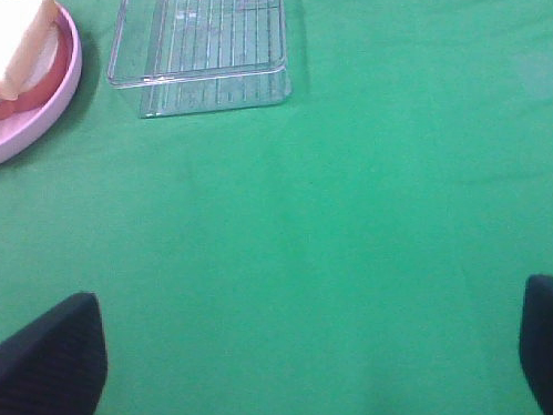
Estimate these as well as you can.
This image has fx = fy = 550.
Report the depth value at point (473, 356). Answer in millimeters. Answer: About 318 millimeters.
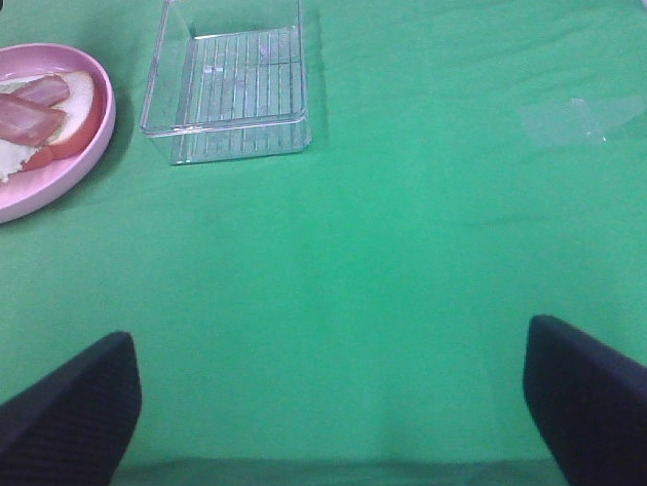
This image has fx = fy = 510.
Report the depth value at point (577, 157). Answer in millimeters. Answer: About 402 millimeters.
